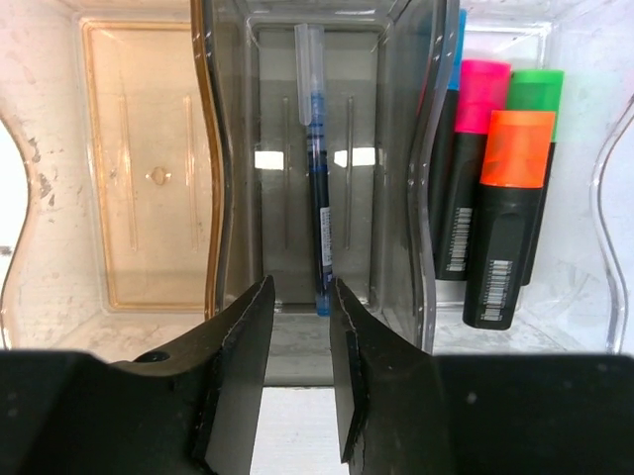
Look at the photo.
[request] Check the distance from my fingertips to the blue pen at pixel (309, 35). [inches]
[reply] 4.7 inches
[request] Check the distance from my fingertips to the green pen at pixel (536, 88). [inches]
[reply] 5.5 inches
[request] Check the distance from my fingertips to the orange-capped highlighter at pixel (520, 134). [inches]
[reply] 4.5 inches
